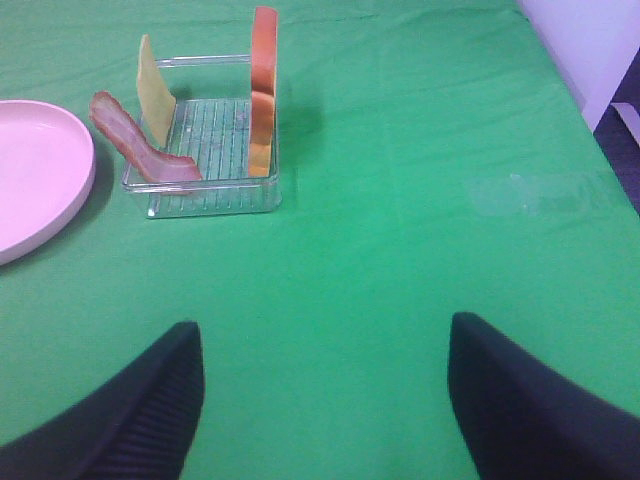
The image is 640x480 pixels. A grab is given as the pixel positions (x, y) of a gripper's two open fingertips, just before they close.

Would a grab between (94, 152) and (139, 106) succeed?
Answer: No

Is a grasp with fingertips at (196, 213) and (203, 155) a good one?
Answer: Yes

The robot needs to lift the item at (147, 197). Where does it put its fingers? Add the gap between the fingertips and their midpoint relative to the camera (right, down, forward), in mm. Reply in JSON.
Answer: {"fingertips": [[196, 216], [204, 152]], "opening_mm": 83, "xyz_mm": [-112, -37, 469]}

